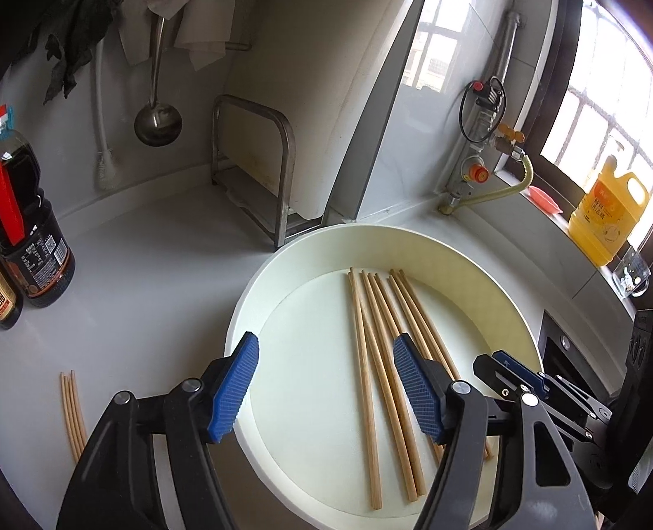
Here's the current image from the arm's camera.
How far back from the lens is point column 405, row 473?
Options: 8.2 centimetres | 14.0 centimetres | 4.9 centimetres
14.0 centimetres
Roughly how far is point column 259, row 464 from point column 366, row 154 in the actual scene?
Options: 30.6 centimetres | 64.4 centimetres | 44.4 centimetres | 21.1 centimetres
30.6 centimetres
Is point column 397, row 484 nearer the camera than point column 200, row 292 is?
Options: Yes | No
Yes
